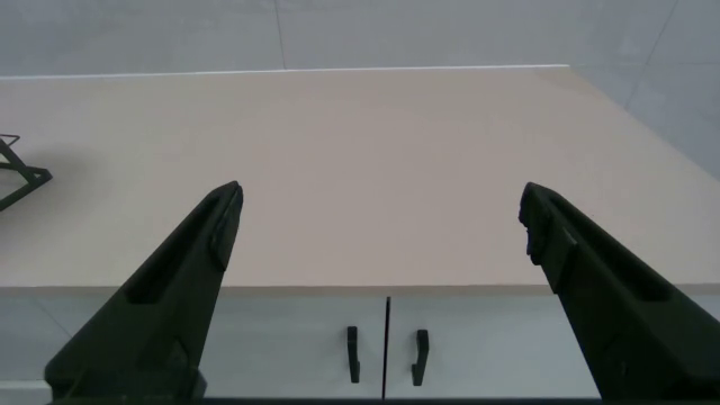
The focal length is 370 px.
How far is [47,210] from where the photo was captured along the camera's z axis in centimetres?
42.3

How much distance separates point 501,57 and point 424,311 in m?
0.642

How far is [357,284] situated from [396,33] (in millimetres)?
609

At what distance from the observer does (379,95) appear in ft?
2.044

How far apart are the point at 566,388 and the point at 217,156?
56.6cm

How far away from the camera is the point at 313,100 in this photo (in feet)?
1.993

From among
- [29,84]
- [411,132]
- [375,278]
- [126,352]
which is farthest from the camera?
[29,84]

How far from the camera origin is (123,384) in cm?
6.0

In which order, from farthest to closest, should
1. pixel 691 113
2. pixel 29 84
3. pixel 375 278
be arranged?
pixel 691 113, pixel 29 84, pixel 375 278

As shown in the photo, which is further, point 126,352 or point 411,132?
point 411,132

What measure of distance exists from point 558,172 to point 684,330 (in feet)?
1.475

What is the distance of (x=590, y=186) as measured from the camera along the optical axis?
44.9cm

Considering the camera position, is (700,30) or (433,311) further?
(700,30)

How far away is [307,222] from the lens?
1.334 feet

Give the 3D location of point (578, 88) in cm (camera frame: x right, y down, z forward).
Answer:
(39.1, -20.1, 64.7)

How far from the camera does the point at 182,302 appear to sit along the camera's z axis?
0.078m

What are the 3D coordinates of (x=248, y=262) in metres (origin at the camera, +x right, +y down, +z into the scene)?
(-0.110, 0.061, 0.368)

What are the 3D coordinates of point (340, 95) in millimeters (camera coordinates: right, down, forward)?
(-30, -181, 624)

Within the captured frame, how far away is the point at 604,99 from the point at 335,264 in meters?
0.558

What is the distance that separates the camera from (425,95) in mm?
623

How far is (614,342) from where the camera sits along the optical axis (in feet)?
0.254

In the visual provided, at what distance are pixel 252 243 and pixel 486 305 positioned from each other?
0.250m

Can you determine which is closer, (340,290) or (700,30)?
(340,290)
